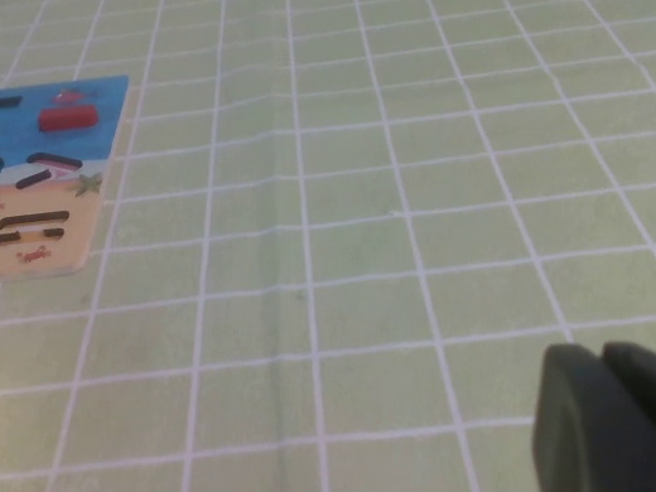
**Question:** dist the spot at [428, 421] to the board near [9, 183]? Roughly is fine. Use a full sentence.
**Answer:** The spot at [428, 421] and the board near [9, 183] are 26 cm apart.

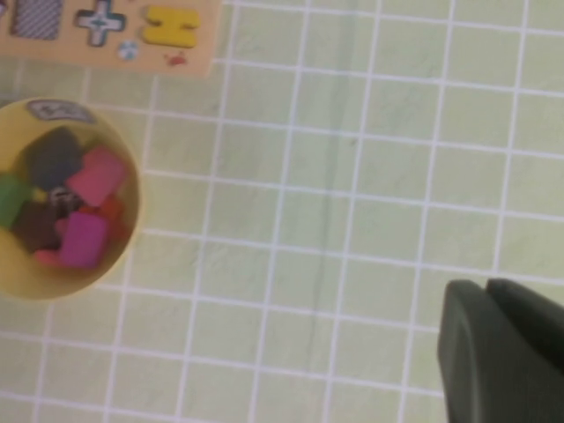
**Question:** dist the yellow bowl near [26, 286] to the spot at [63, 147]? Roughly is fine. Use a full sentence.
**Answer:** The yellow bowl near [26, 286] and the spot at [63, 147] are 9 cm apart.

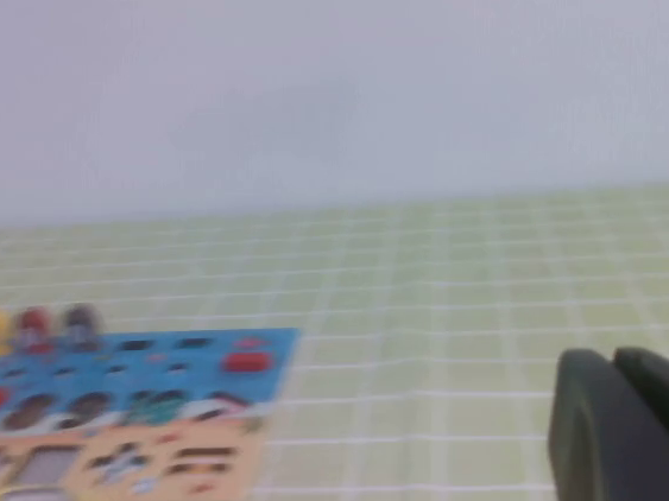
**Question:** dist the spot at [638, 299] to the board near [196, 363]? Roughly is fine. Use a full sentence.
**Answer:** The spot at [638, 299] and the board near [196, 363] are 33 cm apart.

